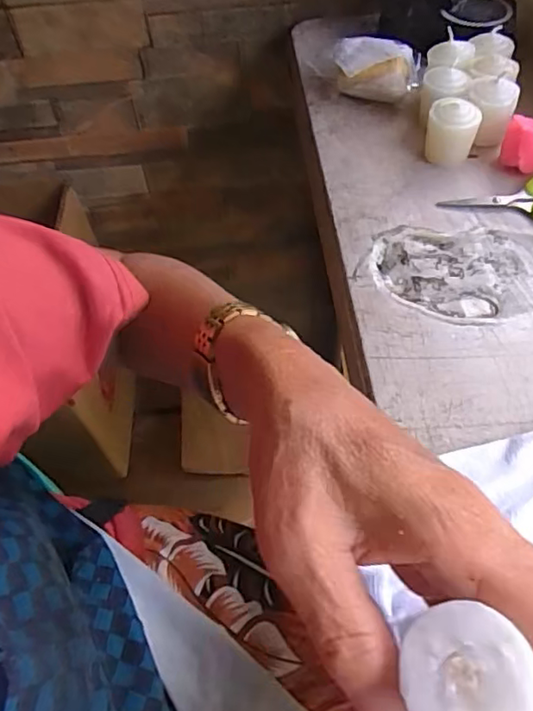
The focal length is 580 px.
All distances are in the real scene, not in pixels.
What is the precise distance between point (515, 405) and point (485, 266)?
0.368 feet

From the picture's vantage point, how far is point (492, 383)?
33.4cm

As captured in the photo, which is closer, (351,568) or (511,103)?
(351,568)

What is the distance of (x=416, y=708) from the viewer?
14.8 cm

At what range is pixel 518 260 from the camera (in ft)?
1.284

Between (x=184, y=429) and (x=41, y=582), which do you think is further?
(x=184, y=429)

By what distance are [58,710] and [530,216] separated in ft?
1.307

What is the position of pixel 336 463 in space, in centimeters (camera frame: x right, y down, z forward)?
(2.1, 3.2, 17.6)

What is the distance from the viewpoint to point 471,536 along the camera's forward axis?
0.159 metres

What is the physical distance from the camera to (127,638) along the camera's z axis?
38.5cm

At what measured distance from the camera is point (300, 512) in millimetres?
169

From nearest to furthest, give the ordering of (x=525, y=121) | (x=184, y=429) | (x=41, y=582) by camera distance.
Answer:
1. (x=41, y=582)
2. (x=525, y=121)
3. (x=184, y=429)

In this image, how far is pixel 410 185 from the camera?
440 mm

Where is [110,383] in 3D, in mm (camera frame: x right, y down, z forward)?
(-211, 37, 798)

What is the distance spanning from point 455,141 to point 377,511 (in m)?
0.350

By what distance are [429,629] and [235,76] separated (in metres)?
0.670

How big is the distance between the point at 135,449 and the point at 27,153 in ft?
1.483

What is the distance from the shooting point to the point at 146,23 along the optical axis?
62.9cm

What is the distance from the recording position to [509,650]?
14.5cm

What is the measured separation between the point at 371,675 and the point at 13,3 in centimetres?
71.1

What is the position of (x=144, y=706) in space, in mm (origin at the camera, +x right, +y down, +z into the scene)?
(-74, 213, 372)

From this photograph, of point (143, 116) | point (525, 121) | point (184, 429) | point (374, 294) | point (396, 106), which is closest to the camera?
point (374, 294)

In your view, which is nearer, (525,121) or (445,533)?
(445,533)
